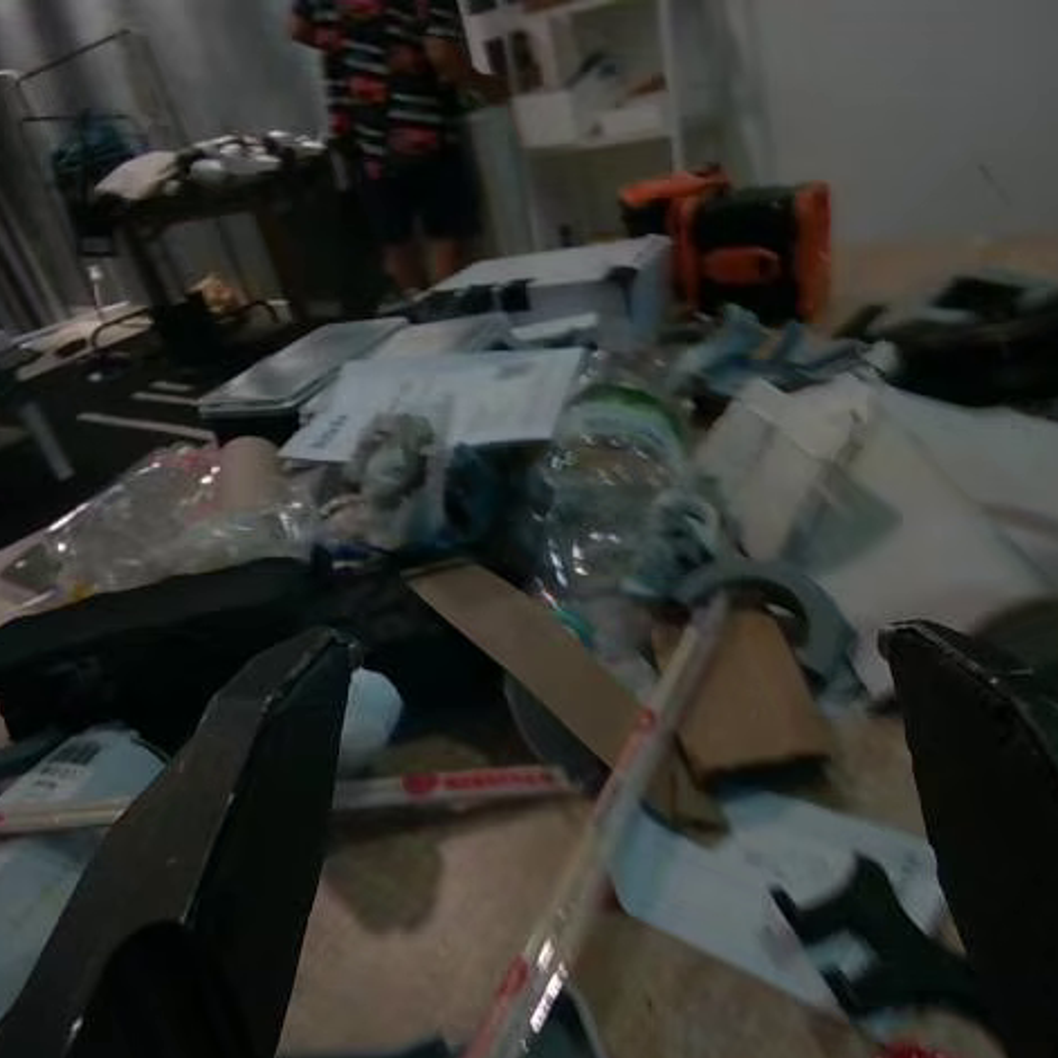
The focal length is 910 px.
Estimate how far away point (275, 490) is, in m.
0.402
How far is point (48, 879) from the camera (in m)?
0.276
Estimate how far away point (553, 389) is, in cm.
43.8
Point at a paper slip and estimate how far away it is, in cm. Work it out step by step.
Pixel: (490, 398)
Edges: (318, 414), (570, 388)
Span in pixels = √((570 − 318)² + (414 − 388)²) = 253 px
Physical span ≈ 12.9 cm
Distance from the camera = focal length × physical span / span in pixels = 910 × 12.9 / 253 = 46.4 cm
